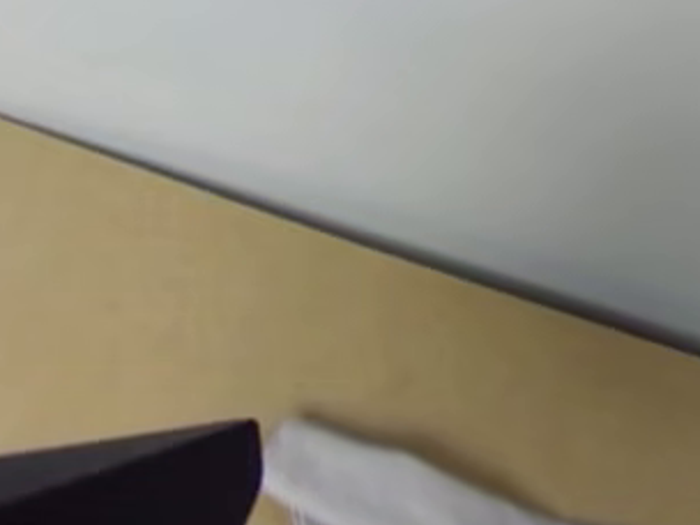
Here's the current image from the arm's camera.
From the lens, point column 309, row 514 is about 32 centimeters away.
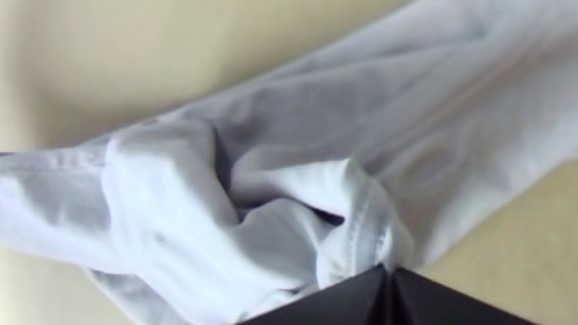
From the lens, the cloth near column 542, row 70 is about 17 centimeters away.
